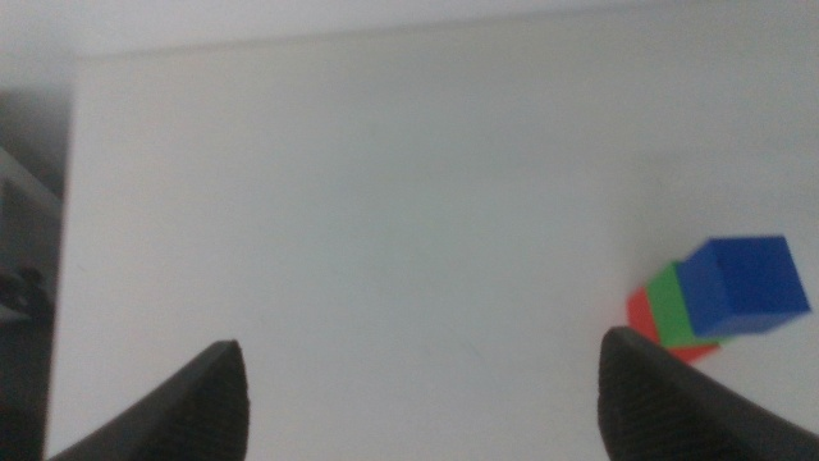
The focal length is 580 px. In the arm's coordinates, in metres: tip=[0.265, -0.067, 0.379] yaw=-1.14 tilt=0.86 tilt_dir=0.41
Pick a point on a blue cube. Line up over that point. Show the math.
Blue cube: pixel (744, 293)
Spot straight below the gripper: below the picture
Gap right in the picture ≈ 0.199 m
Gap up in the picture ≈ 0.092 m
Picture right, in the arm's axes = (cos(yaw), sin(yaw)) = (cos(-1.14), sin(-1.14)) = (0.418, -0.909)
Picture up, in the arm's axes = (-sin(yaw), cos(yaw)) = (0.909, 0.418)
Move = gap right * picture right + gap up * picture up = 0.199 * (0.418, -0.909) + 0.092 * (0.909, 0.418) = (0.167, -0.142) m
Goal = tip + move = (0.265, -0.067) + (0.167, -0.142) = (0.432, -0.209) m
Distance to move = sqrt(0.167^2 + (-0.142)^2) = 0.219 m
Lined up before moving (within 0.02 m)? 0.219 >= 0.02, so no
